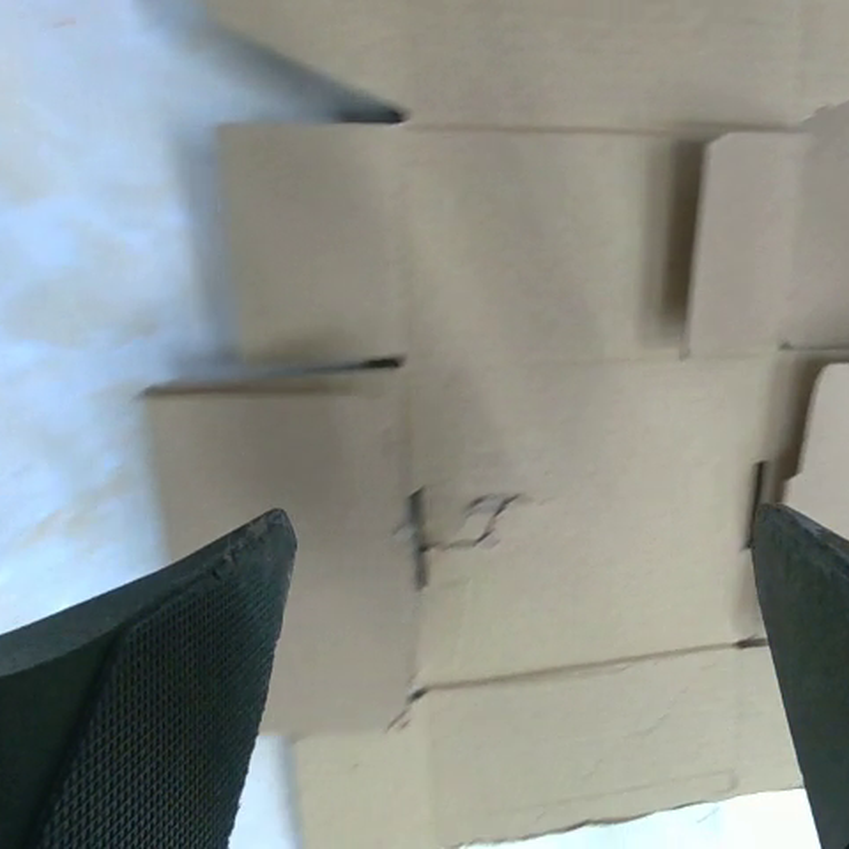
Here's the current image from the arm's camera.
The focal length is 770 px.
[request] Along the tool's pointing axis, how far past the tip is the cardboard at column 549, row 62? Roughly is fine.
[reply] 11 centimeters
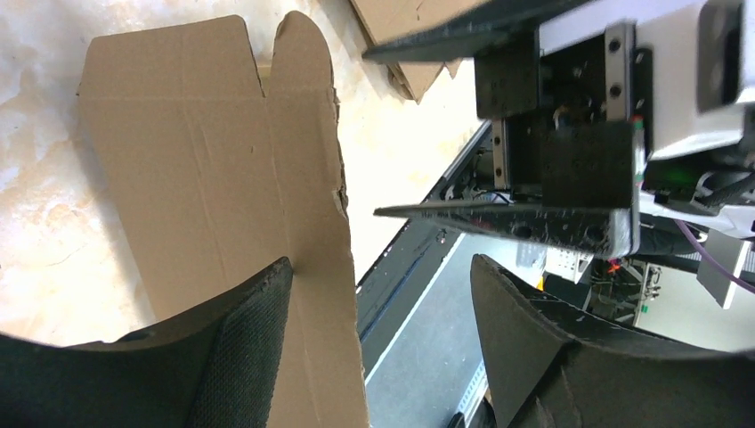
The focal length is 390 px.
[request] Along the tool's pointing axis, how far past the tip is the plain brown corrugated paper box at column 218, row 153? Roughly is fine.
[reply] 4 centimeters
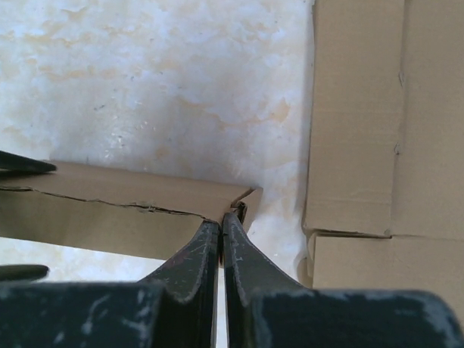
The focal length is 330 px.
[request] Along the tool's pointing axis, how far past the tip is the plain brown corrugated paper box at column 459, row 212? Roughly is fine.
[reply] 5 centimeters
